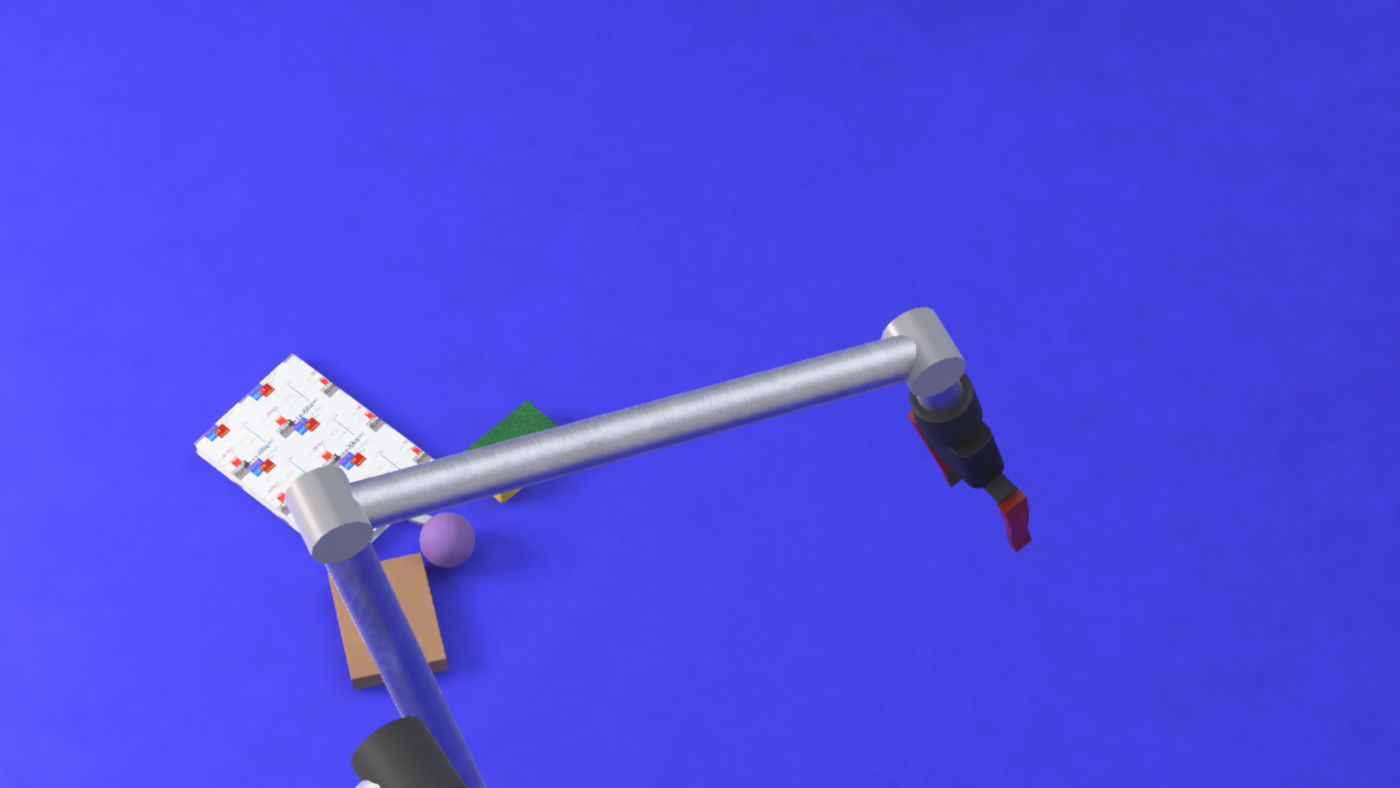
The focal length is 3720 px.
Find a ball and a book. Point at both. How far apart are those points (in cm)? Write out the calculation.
Ball: at (447, 540), depth ≈ 377.2 cm
Book: at (301, 437), depth ≈ 388.4 cm
Difference in the image plane ≈ 19.1 cm
Depth difference = 388.4 - 377.2 = 11.2 cm
Total distance = sqrt(difference in the image plane^2 + depth difference^2) = sqrt(19.1^2 + 11.2^2) = 22.1 cm
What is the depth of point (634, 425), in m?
3.03
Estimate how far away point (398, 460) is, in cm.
386.7
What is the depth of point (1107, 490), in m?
3.85
